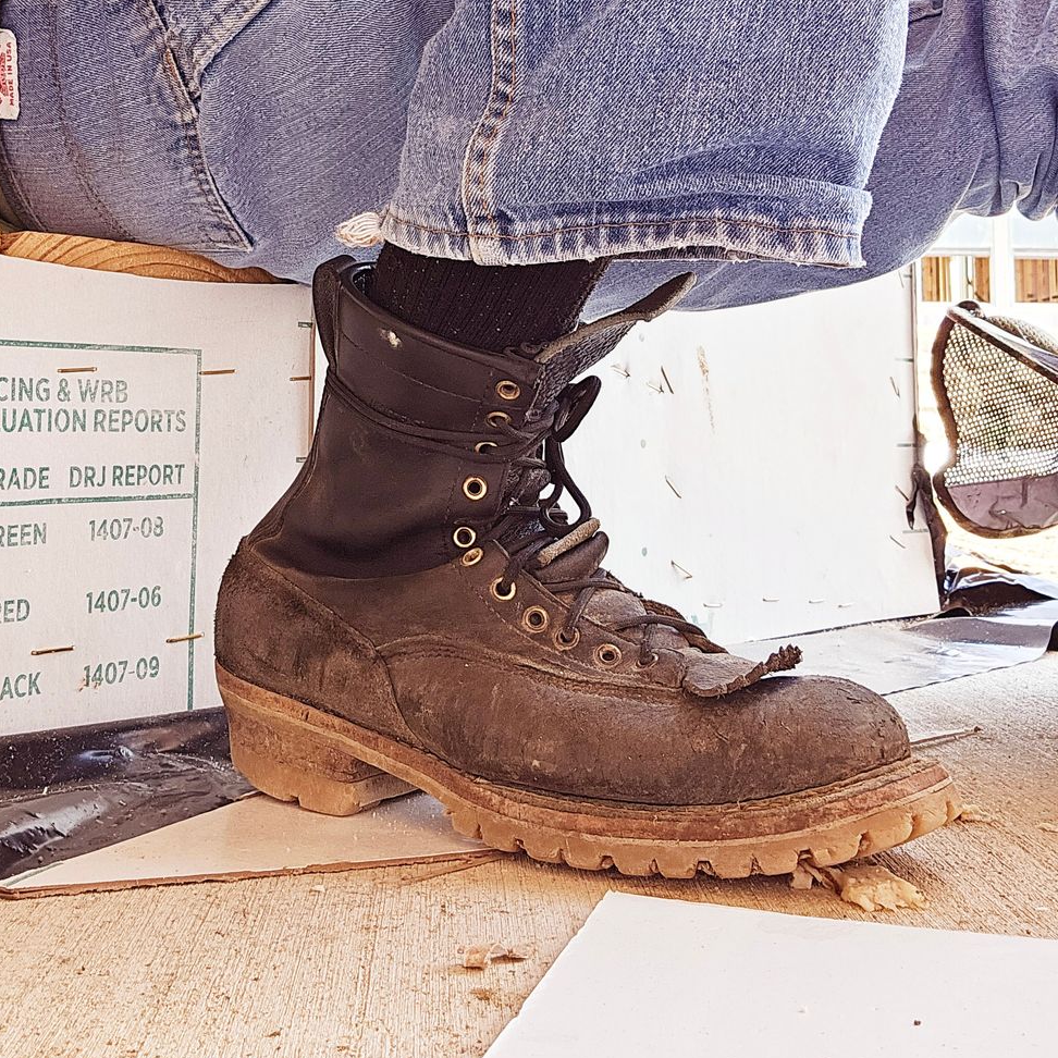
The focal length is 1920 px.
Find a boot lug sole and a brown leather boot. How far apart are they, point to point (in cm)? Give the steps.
Boot lug sole: at (579, 826), depth ≈ 77.1 cm
Brown leather boot: at (524, 637), depth ≈ 79.9 cm
Gap across the image ≈ 7.4 cm
Depth gap = 79.9 − 77.1 = 2.8 cm
Total distance = √(gap across the image² + depth gap²) = √(7.4² + 2.8²) = 7.9 cm
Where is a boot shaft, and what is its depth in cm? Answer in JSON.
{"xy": [419, 434], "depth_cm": 81.9}
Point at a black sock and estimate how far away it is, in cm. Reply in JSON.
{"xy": [483, 297], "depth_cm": 79.8}
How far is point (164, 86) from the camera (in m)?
0.88
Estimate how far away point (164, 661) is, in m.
1.05
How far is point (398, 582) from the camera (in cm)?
82.9
